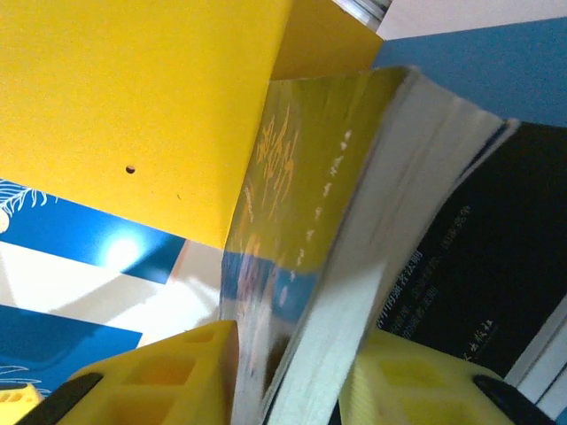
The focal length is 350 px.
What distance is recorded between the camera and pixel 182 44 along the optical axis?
0.717ft

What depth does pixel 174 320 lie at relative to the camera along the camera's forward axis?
0.739 metres

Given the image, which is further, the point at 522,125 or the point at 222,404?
the point at 522,125

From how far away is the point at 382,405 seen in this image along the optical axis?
56 millimetres

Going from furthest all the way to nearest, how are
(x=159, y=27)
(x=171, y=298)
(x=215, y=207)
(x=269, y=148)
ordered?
1. (x=171, y=298)
2. (x=215, y=207)
3. (x=159, y=27)
4. (x=269, y=148)

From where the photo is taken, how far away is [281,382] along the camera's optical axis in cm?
7.7

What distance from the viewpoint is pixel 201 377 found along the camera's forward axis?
0.063m

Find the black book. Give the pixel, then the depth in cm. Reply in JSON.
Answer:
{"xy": [496, 257], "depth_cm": 9.8}

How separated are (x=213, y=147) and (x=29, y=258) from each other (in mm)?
549

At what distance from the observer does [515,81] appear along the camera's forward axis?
0.487 ft

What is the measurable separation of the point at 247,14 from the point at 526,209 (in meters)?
0.201

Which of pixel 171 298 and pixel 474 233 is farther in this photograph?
pixel 171 298

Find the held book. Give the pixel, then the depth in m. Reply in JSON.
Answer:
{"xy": [354, 221], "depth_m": 0.066}

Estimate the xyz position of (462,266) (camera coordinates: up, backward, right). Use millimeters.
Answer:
(-16, -106, 55)

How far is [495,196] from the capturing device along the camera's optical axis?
0.340ft

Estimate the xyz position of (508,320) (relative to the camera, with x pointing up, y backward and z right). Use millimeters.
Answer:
(-28, -90, 59)

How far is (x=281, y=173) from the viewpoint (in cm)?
13.8

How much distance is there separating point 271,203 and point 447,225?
0.066 metres

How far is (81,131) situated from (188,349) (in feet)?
0.656
